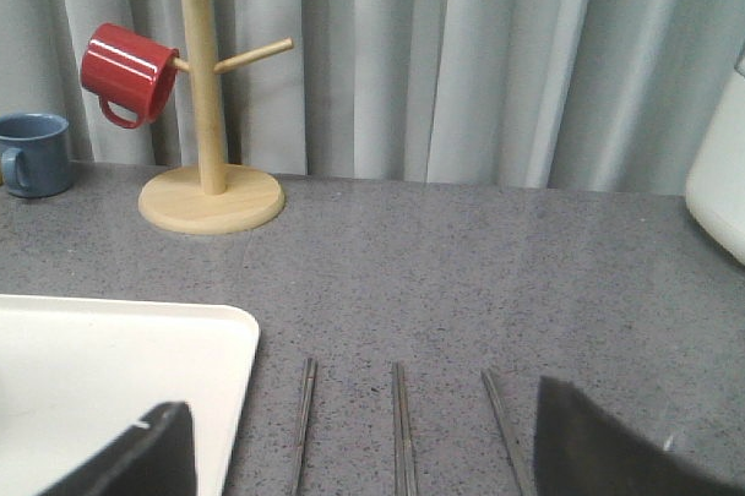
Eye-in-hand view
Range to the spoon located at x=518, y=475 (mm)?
369mm

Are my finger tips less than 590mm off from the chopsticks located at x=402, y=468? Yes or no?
Yes

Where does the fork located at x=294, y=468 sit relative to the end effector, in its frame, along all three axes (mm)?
42mm left, 165mm down, 202mm forward

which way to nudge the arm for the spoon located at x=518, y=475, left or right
Right

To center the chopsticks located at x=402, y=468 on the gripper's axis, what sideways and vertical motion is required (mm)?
23mm right, 168mm down

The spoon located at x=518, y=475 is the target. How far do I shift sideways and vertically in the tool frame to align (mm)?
94mm right, 173mm down

